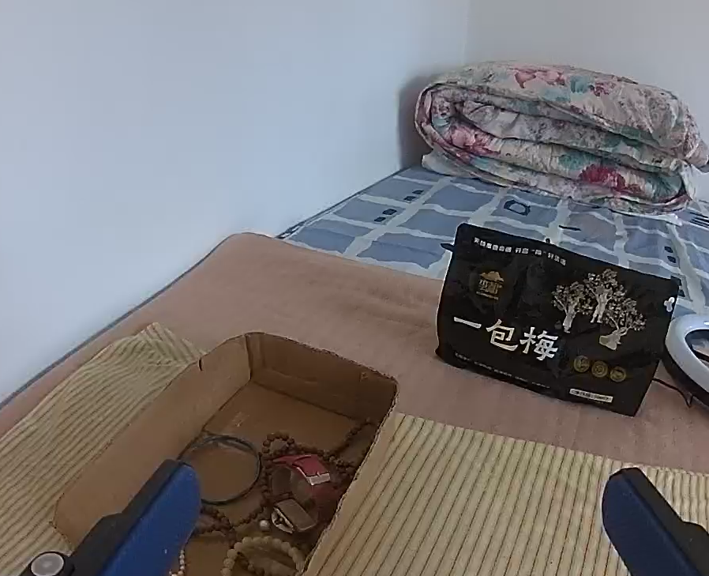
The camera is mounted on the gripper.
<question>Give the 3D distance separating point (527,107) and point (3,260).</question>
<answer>1.095 meters.</answer>
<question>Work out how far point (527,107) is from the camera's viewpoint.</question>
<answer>1.067 meters.</answer>
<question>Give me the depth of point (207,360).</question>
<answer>0.422 meters.</answer>
